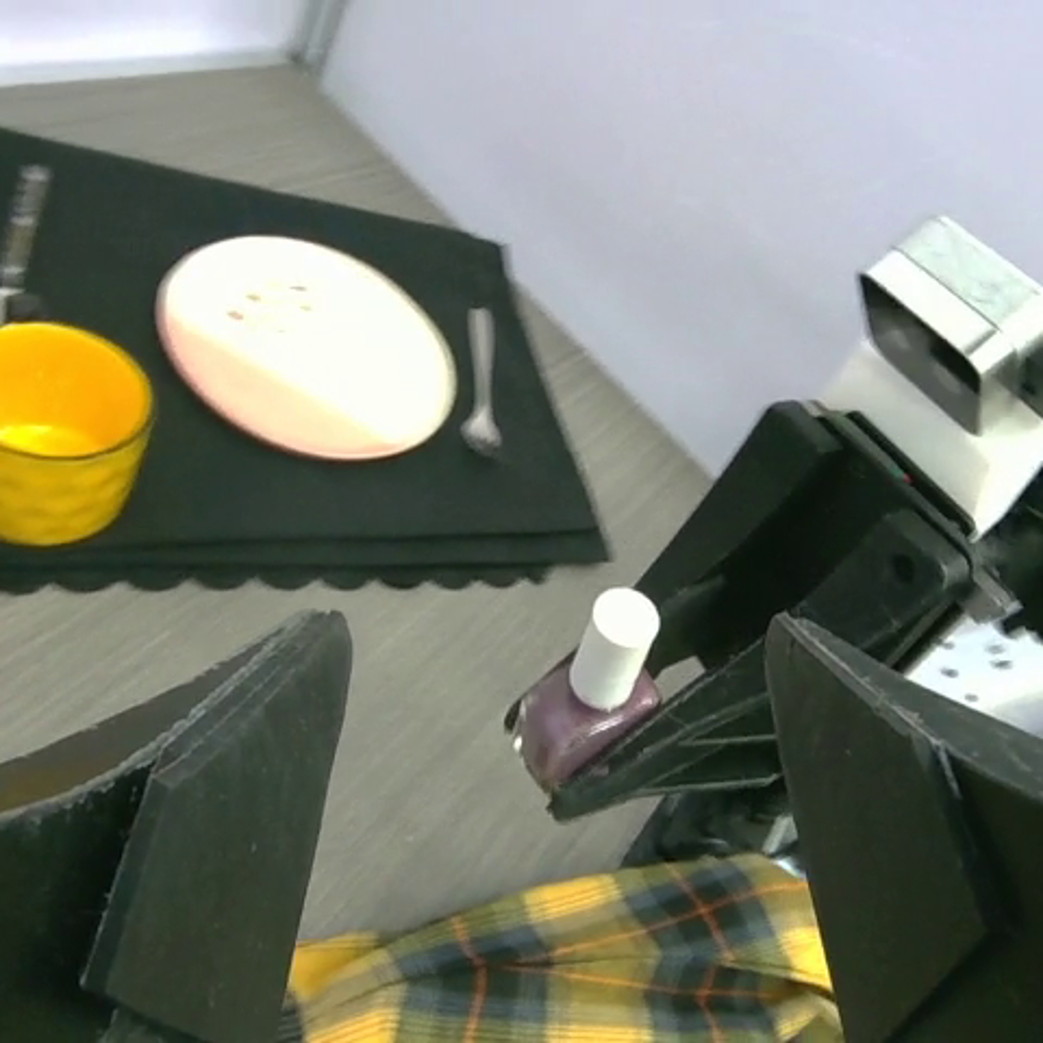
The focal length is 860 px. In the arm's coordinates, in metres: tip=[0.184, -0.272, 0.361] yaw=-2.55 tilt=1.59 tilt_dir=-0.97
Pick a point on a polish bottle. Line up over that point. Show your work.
Polish bottle: pixel (596, 696)
Spot straight below the gripper: (181, 1010)
Offset right in the picture ≈ 0.036 m
Offset up in the picture ≈ 0.019 m
Picture right, in the arm's axes = (cos(yaw), sin(yaw)) = (cos(-2.55), sin(-2.55)) = (-0.830, -0.558)
Picture up, in the arm's axes = (-sin(yaw), cos(yaw)) = (0.558, -0.830)
Move = offset right * picture right + offset up * picture up = 0.036 * (-0.830, -0.558) + 0.019 * (0.558, -0.830) = (-0.019, -0.036) m
New position = tip + move = (0.184, -0.272) + (-0.019, -0.036) = (0.165, -0.308) m
Distance to move = sqrt((-0.019)^2 + (-0.036)^2) = 0.041 m
Already lined up (within 0.02 m)? 0.041 >= 0.02, so no
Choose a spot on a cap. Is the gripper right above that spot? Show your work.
Cap: pixel (624, 624)
Spot straight below the gripper: (181, 1010)
Offset right in the picture ≈ 0.030 m
Offset up in the picture ≈ 0.025 m
Picture right, in the arm's axes = (cos(yaw), sin(yaw)) = (cos(-2.55), sin(-2.55)) = (-0.830, -0.558)
Picture up, in the arm's axes = (-sin(yaw), cos(yaw)) = (0.558, -0.830)
Move = offset right * picture right + offset up * picture up = 0.030 * (-0.830, -0.558) + 0.025 * (0.558, -0.830) = (-0.011, -0.037) m
New position = tip + move = (0.184, -0.272) + (-0.011, -0.037) = (0.173, -0.309) m
Distance to move = sqrt((-0.011)^2 + (-0.037)^2) = 0.039 m
Lined up (within 0.02 m)? 0.039 >= 0.02, so no
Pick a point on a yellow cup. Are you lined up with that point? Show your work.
Yellow cup: pixel (44, 411)
Spot straight below the gripper: (181, 1010)
Offset right in the picture ≈ -0.157 m
Offset up in the picture ≈ 0.268 m
Picture right, in the arm's axes = (cos(yaw), sin(yaw)) = (cos(-2.55), sin(-2.55)) = (-0.830, -0.558)
Picture up, in the arm's axes = (-sin(yaw), cos(yaw)) = (0.558, -0.830)
Move = offset right * picture right + offset up * picture up = -0.157 * (-0.830, -0.558) + 0.268 * (0.558, -0.830) = (0.280, -0.135) m
New position = tip + move = (0.184, -0.272) + (0.280, -0.135) = (0.464, -0.407) m
Distance to move = sqrt(0.280^2 + (-0.135)^2) = 0.311 m
Lined up (within 0.02 m)? 0.311 >= 0.02, so no
